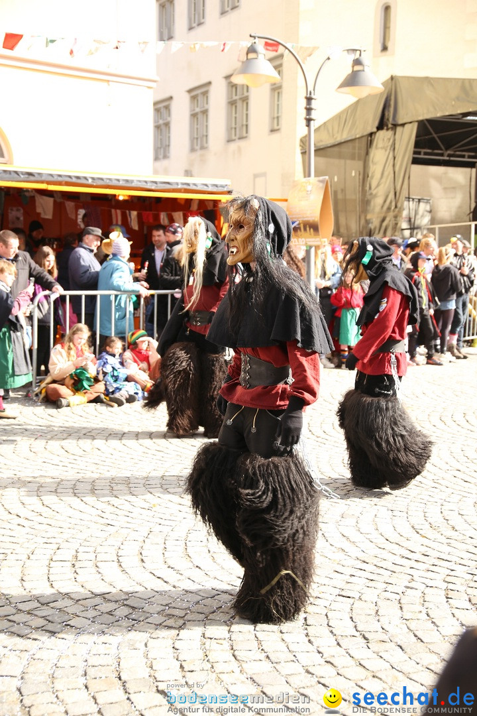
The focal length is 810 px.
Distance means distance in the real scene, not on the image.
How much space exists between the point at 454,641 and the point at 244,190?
24.8 meters

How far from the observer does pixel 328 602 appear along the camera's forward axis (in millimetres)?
4008

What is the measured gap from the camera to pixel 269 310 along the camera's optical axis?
377 cm

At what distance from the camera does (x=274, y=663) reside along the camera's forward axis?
3.35 m

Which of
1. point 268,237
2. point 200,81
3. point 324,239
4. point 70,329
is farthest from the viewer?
point 200,81

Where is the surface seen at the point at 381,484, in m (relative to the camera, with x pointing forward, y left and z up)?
(6.11, -1.08, -0.95)

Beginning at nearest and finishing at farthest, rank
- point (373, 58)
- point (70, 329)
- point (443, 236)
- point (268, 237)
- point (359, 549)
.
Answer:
point (268, 237), point (359, 549), point (70, 329), point (443, 236), point (373, 58)

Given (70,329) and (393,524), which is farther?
(70,329)

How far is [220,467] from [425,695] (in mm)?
1310

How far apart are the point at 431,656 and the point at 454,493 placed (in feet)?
9.08

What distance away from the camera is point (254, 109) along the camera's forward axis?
27.0m

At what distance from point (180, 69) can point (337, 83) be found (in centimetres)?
909

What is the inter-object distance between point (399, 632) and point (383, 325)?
2.75 meters

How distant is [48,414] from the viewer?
8.90 metres

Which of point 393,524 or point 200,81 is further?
point 200,81

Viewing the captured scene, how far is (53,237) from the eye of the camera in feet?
44.3

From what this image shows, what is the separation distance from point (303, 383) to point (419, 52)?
2427 centimetres

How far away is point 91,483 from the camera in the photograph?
6238 millimetres

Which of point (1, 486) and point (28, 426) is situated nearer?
point (1, 486)

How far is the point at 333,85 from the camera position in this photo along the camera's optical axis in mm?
24812

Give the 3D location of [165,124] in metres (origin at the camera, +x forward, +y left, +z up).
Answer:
(33.78, 3.05, 9.73)

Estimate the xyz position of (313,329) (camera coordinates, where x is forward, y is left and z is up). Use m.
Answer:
(3.68, -0.34, 0.13)

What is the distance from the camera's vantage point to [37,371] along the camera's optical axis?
1004cm
